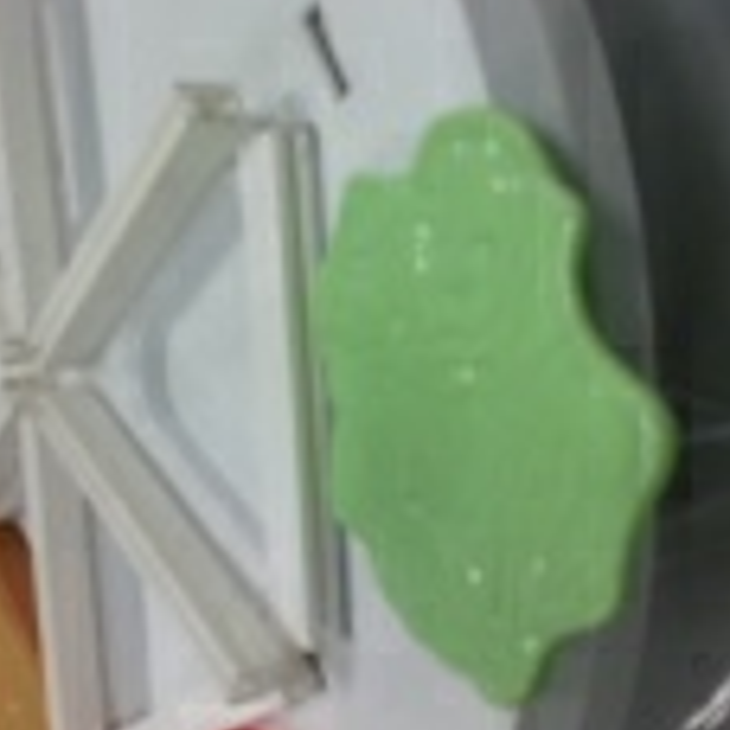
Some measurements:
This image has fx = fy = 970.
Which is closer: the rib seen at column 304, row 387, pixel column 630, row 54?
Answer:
the rib seen at column 304, row 387
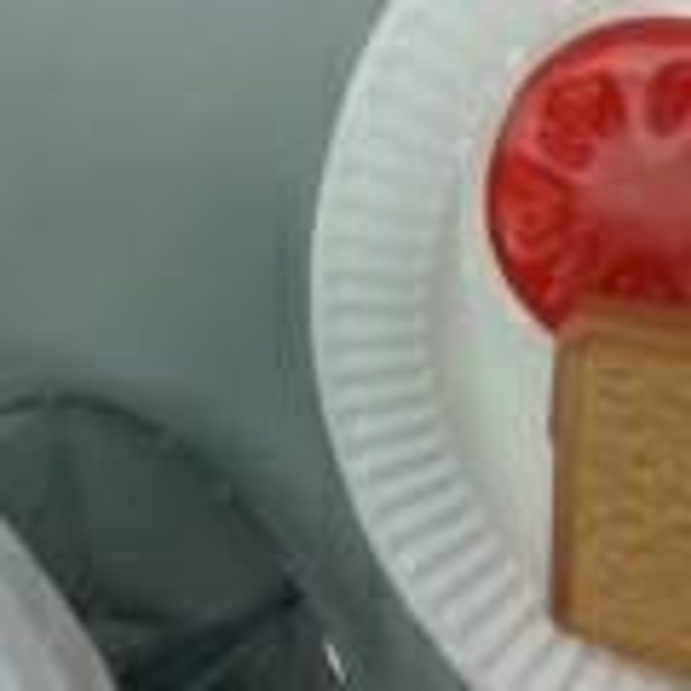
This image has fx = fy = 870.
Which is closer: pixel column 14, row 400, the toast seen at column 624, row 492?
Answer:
the toast seen at column 624, row 492
